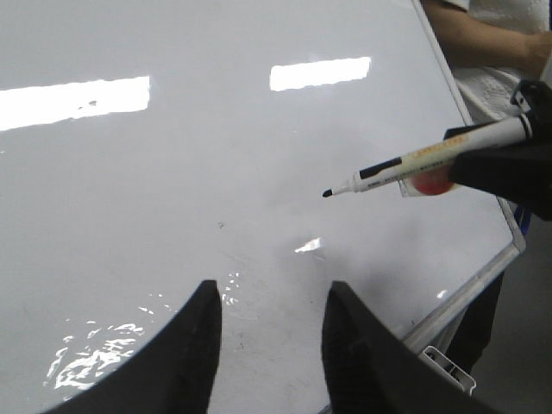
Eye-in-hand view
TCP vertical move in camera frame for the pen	up
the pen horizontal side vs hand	right
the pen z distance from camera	10.1 in
